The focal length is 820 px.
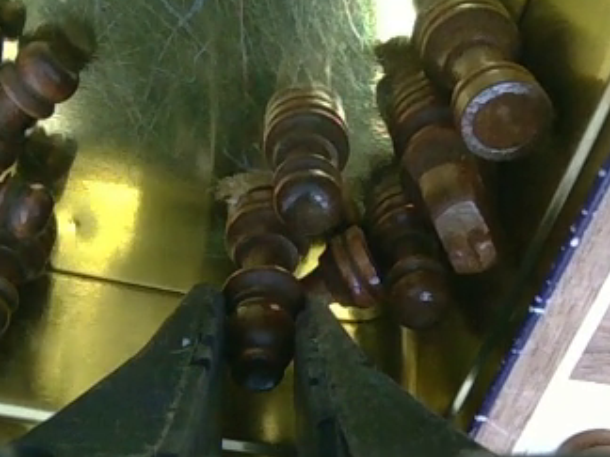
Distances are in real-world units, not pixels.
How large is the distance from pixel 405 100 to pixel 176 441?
0.250 ft

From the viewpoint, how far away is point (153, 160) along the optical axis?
0.155m

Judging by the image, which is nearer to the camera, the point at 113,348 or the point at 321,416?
the point at 321,416

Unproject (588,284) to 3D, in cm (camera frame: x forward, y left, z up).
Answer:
(15.1, -5.2, -1.0)

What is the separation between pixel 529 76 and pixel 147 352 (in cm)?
6.5

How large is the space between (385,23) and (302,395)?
0.068 metres

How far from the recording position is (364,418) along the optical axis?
86 mm

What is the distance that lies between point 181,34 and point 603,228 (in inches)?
3.17

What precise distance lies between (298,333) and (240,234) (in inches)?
1.21

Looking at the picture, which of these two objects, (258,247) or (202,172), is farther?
(202,172)

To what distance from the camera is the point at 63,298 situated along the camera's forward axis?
0.513ft

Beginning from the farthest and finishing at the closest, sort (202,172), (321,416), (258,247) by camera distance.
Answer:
1. (202,172)
2. (258,247)
3. (321,416)

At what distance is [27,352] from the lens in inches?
5.73

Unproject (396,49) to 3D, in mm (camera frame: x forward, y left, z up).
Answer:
(140, -16, 31)

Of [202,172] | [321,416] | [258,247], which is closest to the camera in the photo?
[321,416]

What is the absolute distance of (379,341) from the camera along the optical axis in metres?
0.150

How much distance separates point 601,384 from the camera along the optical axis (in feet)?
0.547

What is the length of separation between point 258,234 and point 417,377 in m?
0.037

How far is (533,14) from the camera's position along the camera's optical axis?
12.5 centimetres

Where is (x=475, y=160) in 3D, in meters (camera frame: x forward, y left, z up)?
(0.129, -0.027, 0.011)

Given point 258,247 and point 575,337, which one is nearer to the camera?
point 258,247

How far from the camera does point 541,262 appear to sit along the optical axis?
11.4 cm

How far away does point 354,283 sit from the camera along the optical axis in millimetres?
142
